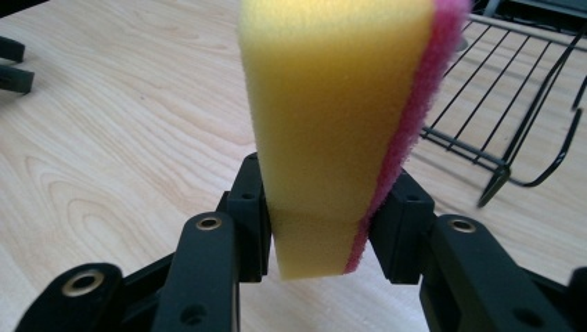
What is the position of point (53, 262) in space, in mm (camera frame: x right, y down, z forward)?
(-158, 63, 196)

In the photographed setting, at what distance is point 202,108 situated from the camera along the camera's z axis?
0.945 ft

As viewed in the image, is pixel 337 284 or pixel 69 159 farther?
pixel 69 159

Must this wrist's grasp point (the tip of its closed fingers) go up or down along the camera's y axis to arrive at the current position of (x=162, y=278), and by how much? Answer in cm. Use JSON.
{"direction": "down", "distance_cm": 1.9}

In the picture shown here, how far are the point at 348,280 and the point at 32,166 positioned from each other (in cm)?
27.1

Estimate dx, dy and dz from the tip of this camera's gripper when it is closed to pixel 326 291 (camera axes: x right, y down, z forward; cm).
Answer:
(1.1, 6.8, 6.5)

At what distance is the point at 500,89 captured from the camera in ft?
0.95

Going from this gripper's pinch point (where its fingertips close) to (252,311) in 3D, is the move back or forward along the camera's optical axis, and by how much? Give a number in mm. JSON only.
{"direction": "forward", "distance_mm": 60}

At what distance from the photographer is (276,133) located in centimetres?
5.6

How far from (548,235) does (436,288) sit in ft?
0.59

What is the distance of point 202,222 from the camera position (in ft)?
0.24

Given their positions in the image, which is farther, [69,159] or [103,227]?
[69,159]

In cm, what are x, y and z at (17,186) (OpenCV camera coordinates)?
(-22.0, 1.6, 23.8)

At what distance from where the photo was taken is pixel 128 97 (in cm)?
30.5

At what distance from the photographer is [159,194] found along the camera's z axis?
22.7 centimetres

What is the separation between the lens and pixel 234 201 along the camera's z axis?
2.97 inches

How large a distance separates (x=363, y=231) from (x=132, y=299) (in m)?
0.06

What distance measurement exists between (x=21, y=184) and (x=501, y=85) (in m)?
0.43

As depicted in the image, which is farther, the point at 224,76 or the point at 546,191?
the point at 224,76

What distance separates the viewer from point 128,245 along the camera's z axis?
0.660ft

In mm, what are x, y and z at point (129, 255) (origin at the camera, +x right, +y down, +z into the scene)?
(-108, 59, 197)

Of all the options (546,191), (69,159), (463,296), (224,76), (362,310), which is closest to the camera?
(463,296)

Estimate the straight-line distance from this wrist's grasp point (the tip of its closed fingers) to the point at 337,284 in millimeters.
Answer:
95

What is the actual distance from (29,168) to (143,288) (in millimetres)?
264

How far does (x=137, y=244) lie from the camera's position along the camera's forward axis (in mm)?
202

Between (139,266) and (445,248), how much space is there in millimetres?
189

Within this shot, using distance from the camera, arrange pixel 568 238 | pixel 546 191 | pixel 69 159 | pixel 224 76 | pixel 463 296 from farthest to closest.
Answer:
pixel 224 76 > pixel 69 159 > pixel 546 191 > pixel 568 238 > pixel 463 296
